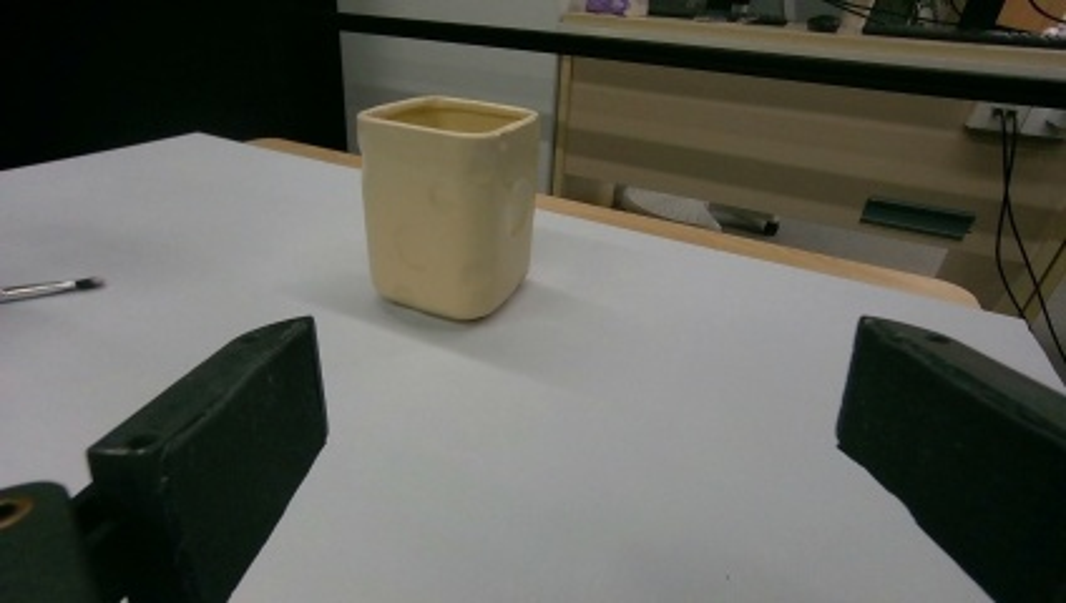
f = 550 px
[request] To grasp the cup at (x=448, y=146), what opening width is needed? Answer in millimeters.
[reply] 93
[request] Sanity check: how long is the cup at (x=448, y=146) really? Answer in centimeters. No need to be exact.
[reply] 13
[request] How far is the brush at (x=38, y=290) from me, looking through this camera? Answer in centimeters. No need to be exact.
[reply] 32
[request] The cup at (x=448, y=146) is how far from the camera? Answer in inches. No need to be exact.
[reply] 10
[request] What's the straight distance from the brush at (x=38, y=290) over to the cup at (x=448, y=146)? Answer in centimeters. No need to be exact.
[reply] 26
